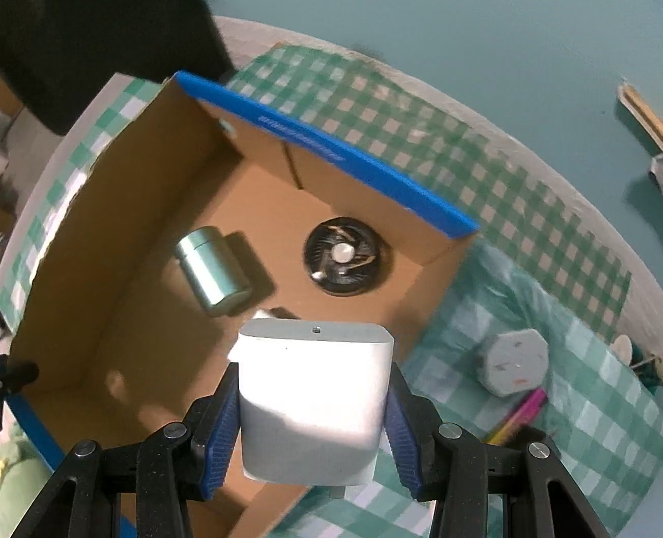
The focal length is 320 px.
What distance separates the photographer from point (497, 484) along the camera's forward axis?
5.8cm

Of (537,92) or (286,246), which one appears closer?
(286,246)

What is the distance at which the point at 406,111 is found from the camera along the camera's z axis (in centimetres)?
65.1

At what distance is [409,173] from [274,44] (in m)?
0.579

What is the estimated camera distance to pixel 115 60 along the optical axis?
0.534 meters

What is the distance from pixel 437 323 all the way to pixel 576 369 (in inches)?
6.72

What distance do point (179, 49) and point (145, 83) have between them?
1.971ft

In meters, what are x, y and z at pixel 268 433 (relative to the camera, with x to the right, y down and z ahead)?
(-0.021, 0.057, 0.097)

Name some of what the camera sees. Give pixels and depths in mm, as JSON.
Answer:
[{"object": "pink lighter", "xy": [520, 413], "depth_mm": 225}, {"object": "open cardboard box", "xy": [136, 329], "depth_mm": 255}, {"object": "white plug-in charger block", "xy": [313, 395], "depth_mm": 96}]

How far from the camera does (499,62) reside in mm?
435

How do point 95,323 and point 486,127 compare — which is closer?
point 95,323

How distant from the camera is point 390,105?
660 mm

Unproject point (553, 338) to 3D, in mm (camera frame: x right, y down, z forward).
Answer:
(215, 61, 243)

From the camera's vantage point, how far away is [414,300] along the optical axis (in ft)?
0.654

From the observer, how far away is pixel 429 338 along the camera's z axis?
0.818ft

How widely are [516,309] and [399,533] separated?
0.238 meters

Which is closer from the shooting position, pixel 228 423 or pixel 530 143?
pixel 228 423

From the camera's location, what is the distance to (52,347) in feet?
0.618
